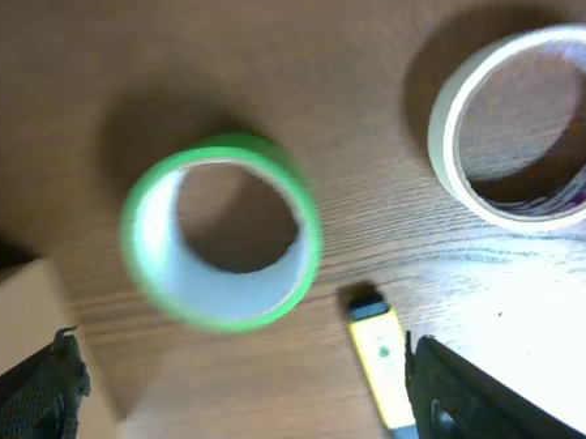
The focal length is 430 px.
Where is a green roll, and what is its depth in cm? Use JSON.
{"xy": [223, 301], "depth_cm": 22.4}
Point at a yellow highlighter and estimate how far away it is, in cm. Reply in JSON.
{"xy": [377, 339], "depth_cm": 23.9}
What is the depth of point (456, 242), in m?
0.231
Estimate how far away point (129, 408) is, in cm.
28.9
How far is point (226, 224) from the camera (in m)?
0.242
